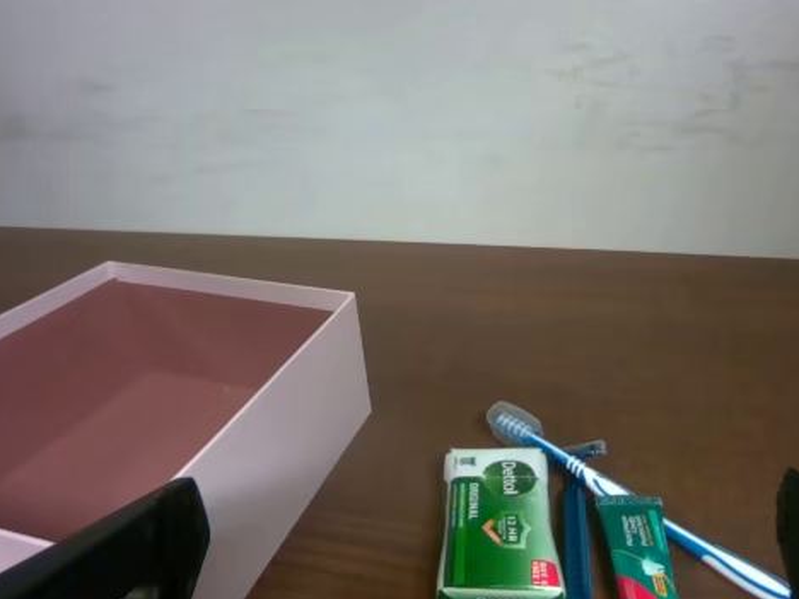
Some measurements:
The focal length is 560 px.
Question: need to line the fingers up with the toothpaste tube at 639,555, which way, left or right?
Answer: I'd say right.

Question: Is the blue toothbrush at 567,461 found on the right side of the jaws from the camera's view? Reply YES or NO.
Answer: YES

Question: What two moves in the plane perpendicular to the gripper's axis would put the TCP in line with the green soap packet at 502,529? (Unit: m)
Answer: Move 0.014 metres to the right and 0.130 metres down.

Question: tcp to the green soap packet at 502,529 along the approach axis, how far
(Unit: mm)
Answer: Estimated 118 millimetres.

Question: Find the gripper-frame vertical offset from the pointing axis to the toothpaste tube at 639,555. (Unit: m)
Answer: The up/down move of the end effector in its own frame that lines it up with the toothpaste tube at 639,555 is 0.141 metres down.

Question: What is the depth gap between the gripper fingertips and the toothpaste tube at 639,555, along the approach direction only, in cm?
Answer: 11.3 centimetres along the approach axis.

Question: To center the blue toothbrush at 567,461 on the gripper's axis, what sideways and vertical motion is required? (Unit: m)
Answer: The sideways and vertical offset from the gripper's axis to the blue toothbrush at 567,461 is 0.053 metres to the right and 0.139 metres down.

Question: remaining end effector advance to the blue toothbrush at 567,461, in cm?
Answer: Close to 17.7 centimetres.

